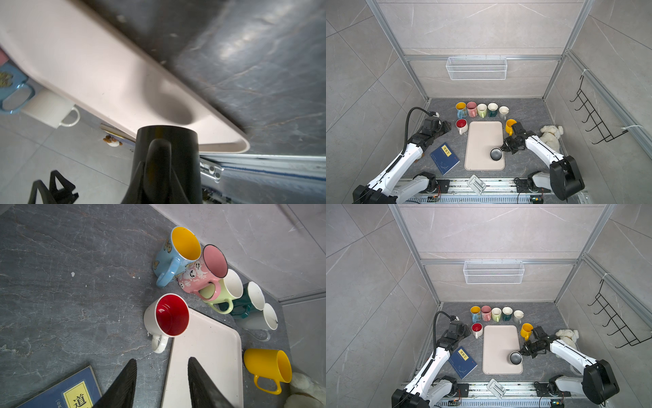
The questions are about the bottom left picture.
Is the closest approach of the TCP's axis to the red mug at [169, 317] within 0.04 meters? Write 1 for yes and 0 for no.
0
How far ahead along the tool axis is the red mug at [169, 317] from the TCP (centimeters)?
19.3 centimeters
